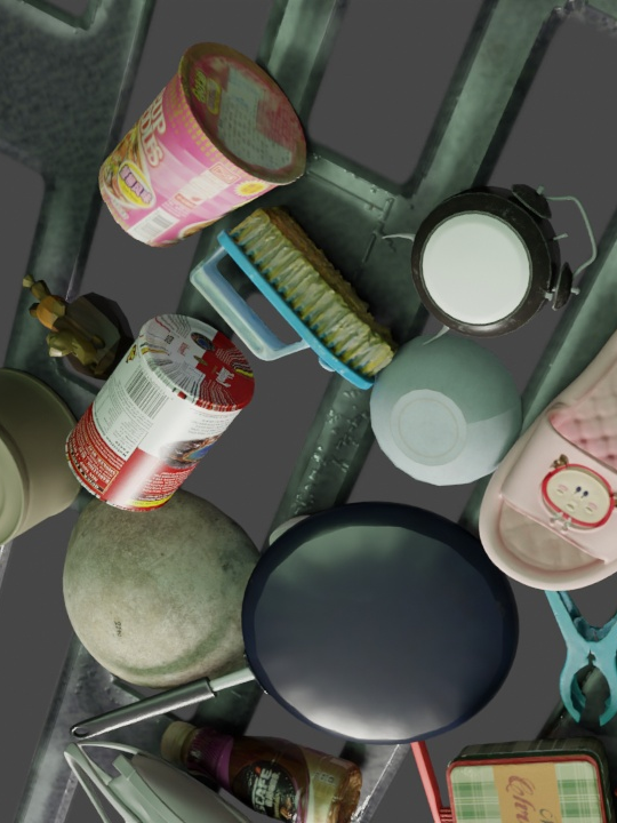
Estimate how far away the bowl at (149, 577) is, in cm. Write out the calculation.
Edge pixels: (177, 491), (177, 686)
True span ≈ 15.0 cm
Span in the image = 686 - 491 = 195 px
Focal length ≈ 1050 px
Depth = focal length · true span / span in the image = 1050 · 15.0 / 195 = 80.8 cm
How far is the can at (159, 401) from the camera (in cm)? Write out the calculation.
Edge pixels: (222, 332), (89, 493)
True span ≈ 14.6 cm
Span in the image = √((222 - 89)² + (493 - 332)²) = 209 px
Depth = focal length · true span / span in the image = 1050 · 14.6 / 209 = 73.3 cm
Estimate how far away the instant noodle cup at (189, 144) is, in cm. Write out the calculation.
Edge pixels: (99, 190), (285, 93)
True span ≈ 13.3 cm
Span in the image = √((285 - 99)² + (190 - 93)²) = 210 px
Depth = focal length · true span / span in the image = 1050 · 13.3 / 210 = 66.5 cm
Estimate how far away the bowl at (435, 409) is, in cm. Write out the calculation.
Edge pixels: (368, 406), (521, 406)
True span ≈ 10.1 cm
Span in the image = 521 - 368 = 153 px
Depth = focal length · true span / span in the image = 1050 · 10.1 / 153 = 69.3 cm
